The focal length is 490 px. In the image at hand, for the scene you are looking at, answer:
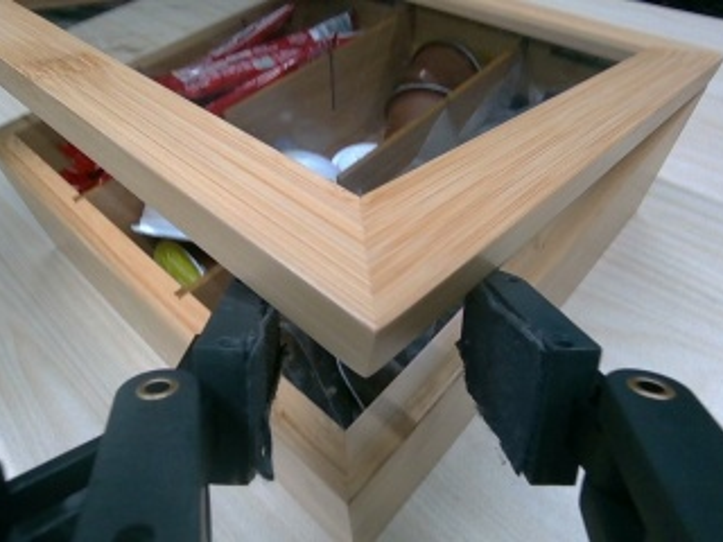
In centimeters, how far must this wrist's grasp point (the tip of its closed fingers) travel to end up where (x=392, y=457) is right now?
3.7

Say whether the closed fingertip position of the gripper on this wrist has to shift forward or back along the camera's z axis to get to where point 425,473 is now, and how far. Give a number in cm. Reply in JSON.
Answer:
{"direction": "forward", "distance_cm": 6.6}

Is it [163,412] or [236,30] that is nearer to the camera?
[163,412]

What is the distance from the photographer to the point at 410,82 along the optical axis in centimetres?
26.7

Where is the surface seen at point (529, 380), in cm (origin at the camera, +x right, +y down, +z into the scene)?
(2.4, 1.6, 7.3)

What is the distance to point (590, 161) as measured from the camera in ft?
0.38

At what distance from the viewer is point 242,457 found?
7.1cm

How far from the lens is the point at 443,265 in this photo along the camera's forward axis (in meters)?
0.08

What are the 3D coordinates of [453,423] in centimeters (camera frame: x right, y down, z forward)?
(3.0, 5.0, 16.3)

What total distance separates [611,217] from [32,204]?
0.26 metres

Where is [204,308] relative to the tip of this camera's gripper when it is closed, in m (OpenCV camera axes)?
(-0.048, 0.002, 0.029)

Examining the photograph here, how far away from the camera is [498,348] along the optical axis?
82mm

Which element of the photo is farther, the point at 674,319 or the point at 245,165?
the point at 674,319

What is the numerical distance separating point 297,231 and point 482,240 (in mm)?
32

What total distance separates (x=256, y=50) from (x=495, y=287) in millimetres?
215

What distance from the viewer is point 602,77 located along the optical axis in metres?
0.18

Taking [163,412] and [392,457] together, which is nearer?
[163,412]

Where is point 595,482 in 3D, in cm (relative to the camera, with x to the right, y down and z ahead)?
(3.2, 2.9, 7.0)

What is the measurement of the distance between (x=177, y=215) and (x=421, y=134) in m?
0.14

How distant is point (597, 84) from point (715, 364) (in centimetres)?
13.0

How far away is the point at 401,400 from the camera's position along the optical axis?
11.9cm

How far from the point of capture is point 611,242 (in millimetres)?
256

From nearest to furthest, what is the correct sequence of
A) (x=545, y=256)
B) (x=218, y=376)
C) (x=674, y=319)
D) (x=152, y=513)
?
(x=152, y=513) → (x=218, y=376) → (x=545, y=256) → (x=674, y=319)

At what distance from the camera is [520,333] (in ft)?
0.24

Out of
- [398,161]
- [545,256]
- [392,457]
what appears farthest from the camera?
[398,161]

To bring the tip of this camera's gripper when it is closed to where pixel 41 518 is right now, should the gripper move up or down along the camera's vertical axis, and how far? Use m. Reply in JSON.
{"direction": "down", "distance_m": 0.021}
